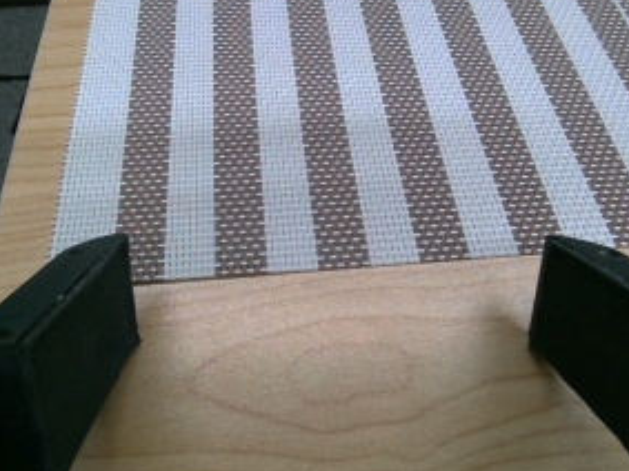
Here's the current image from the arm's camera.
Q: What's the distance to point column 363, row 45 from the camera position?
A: 13.9 cm
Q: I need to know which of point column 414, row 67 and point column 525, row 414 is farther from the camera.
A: point column 414, row 67
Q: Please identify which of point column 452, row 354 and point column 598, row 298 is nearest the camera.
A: point column 598, row 298
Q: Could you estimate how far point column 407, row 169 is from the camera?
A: 11.9 cm
